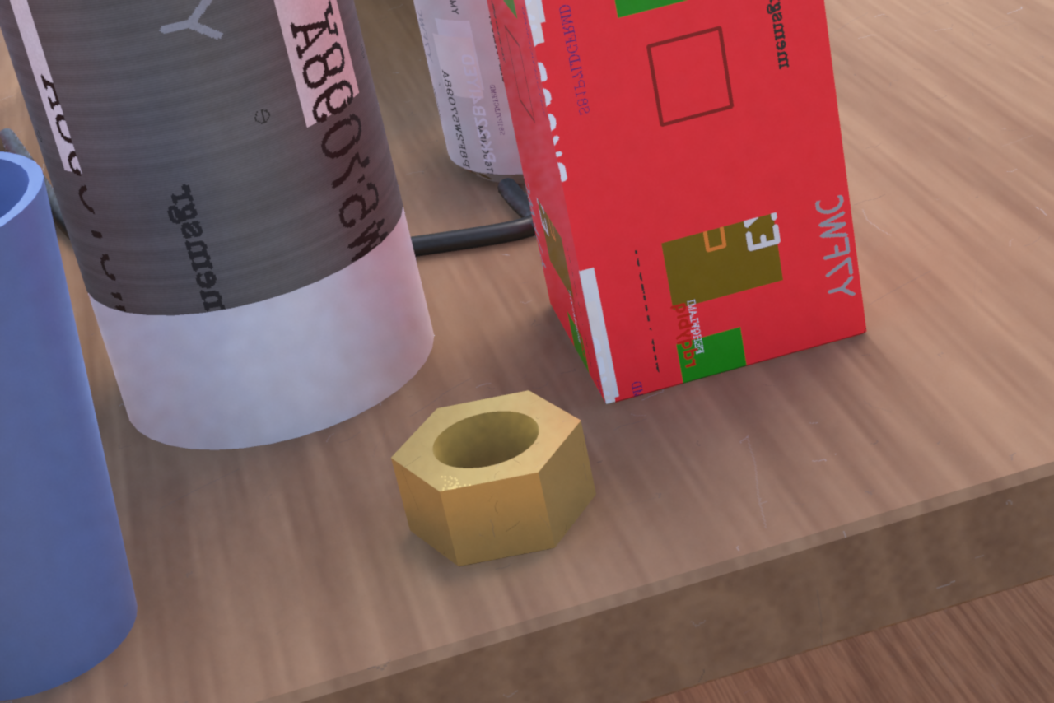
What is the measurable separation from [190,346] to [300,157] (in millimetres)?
57

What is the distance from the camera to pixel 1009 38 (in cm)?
67.1

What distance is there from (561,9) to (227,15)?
3.14 inches

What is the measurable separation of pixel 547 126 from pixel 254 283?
3.38 inches

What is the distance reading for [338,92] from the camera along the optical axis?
1.630 ft

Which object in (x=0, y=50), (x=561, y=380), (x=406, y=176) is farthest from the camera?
(x=0, y=50)

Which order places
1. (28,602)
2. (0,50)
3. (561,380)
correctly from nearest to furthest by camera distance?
(28,602) → (561,380) → (0,50)

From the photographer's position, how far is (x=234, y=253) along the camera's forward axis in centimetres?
49.3

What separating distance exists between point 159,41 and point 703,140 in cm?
13.1

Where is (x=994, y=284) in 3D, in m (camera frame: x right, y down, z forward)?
(0.122, -0.017, 0.518)

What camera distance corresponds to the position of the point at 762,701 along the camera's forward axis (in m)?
1.55

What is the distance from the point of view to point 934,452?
453mm

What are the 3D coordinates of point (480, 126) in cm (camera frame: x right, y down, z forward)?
(-1.5, -7.1, 62.9)

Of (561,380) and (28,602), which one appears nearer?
(28,602)

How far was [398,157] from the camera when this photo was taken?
68.2 cm

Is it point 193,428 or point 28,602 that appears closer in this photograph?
point 28,602

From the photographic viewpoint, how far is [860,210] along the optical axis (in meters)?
0.57

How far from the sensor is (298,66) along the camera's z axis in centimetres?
48.4

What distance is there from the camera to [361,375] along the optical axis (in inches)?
20.47

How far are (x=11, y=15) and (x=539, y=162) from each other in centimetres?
13.3

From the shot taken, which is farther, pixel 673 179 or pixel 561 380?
pixel 561 380

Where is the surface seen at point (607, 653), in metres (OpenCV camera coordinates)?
(0.017, 0.065, 0.431)

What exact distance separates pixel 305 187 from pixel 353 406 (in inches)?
2.44
